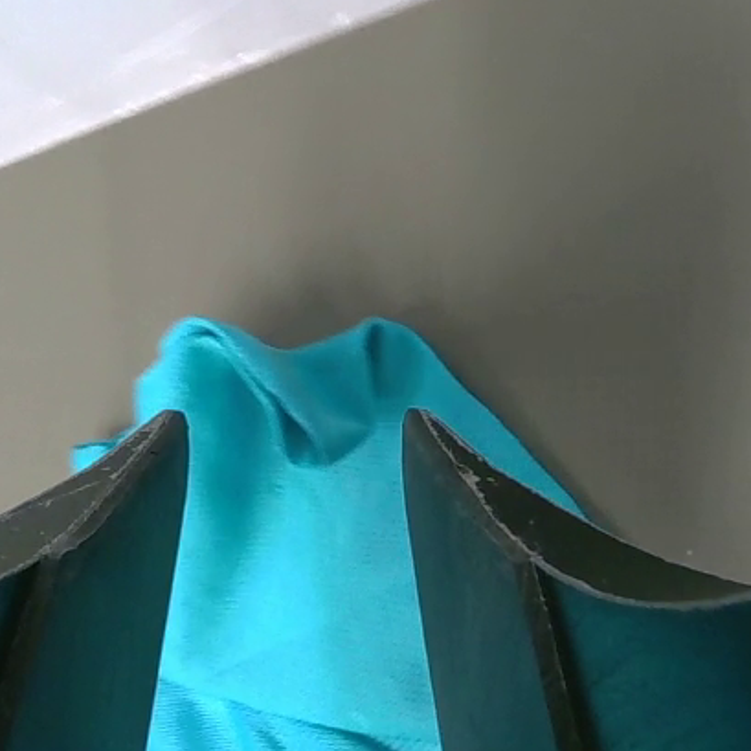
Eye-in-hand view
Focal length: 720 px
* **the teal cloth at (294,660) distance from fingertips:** 7 centimeters
